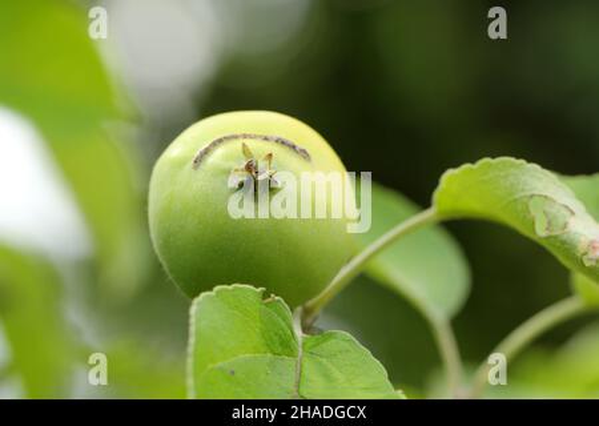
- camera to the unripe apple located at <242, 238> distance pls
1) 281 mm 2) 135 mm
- 1)
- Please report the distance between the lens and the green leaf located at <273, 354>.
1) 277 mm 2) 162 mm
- 1)
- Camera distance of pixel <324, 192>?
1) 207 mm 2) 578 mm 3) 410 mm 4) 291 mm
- 4)
